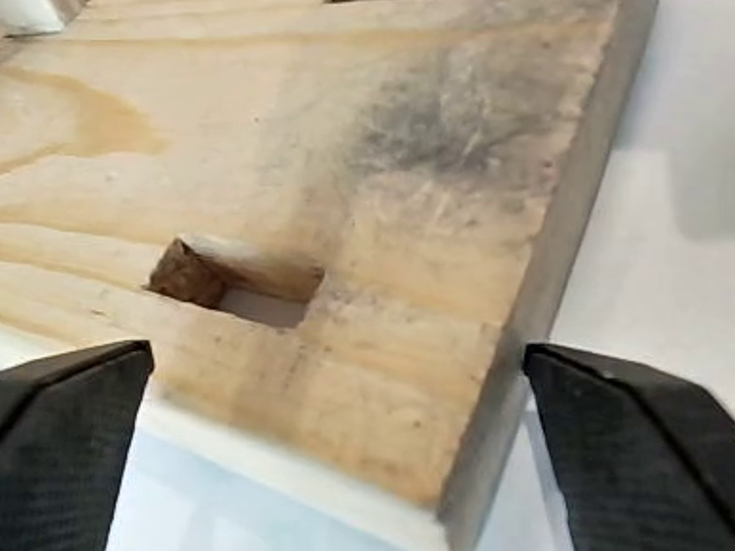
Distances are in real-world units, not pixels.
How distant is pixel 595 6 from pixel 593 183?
3.3 centimetres

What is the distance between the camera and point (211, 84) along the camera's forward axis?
14.7 centimetres

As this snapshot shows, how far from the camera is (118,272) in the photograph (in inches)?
4.70

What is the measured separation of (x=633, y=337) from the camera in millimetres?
107

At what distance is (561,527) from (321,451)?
0.041m

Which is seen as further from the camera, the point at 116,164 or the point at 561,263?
the point at 116,164

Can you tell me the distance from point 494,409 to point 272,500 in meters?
0.048

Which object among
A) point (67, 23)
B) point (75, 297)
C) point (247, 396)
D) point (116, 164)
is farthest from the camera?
point (67, 23)

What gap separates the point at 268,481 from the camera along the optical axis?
10.5 centimetres

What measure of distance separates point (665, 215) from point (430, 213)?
0.050 m

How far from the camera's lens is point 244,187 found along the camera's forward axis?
0.121 m

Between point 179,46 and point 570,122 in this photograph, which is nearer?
point 570,122

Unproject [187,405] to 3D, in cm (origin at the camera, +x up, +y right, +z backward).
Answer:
(-2.3, -3.1, -9.6)

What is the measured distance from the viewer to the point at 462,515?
0.083 m

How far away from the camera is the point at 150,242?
0.121 m

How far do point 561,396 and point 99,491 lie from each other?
0.070 metres

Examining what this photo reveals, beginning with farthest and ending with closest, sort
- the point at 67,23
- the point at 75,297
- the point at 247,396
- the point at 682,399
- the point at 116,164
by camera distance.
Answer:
the point at 67,23
the point at 116,164
the point at 75,297
the point at 247,396
the point at 682,399

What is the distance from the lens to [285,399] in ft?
0.297

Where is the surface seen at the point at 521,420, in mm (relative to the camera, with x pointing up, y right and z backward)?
(-25, 26, -99)

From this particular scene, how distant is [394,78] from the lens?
0.123 metres

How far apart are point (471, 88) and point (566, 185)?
2.7cm

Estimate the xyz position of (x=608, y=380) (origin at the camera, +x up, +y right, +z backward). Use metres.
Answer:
(-0.014, 0.032, -0.077)
